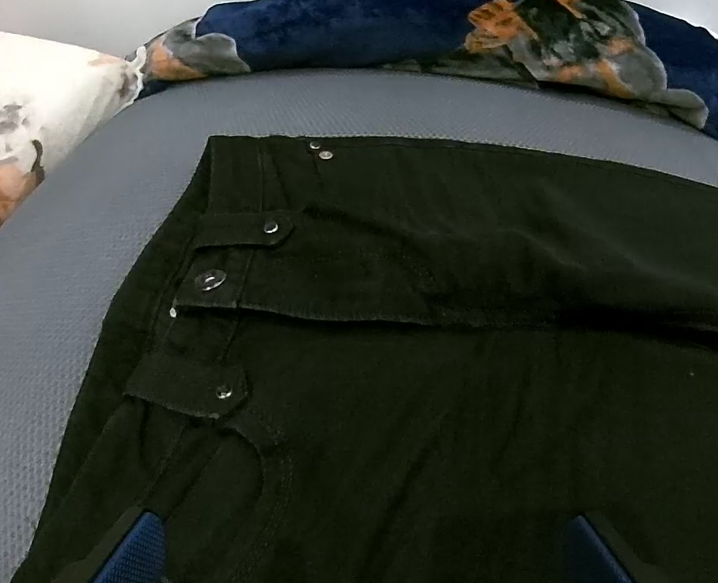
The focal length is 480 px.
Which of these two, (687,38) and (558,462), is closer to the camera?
(558,462)

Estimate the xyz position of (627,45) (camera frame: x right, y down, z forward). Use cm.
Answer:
(28.0, -27.9, 40.3)

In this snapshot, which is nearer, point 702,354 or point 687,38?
point 702,354

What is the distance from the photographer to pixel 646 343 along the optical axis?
219mm

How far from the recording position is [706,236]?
0.292m

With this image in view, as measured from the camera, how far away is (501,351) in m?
0.220

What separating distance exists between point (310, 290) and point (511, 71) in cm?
38.0

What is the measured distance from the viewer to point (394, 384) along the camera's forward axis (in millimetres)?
209

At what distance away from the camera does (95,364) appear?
225 mm

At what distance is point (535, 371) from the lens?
0.211m

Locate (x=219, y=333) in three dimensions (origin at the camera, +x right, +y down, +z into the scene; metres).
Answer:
(-0.071, 0.020, 0.233)

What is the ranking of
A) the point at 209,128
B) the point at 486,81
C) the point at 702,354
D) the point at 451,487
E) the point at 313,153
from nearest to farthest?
the point at 451,487
the point at 702,354
the point at 313,153
the point at 209,128
the point at 486,81

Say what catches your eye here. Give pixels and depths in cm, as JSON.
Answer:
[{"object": "dark blue floral blanket", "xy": [477, 37], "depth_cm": 44.3}]

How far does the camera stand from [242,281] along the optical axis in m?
0.251

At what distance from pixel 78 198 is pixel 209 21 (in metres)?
0.291

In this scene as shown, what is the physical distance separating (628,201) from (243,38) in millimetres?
432

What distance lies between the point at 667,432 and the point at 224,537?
205mm

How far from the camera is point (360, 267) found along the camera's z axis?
0.838ft
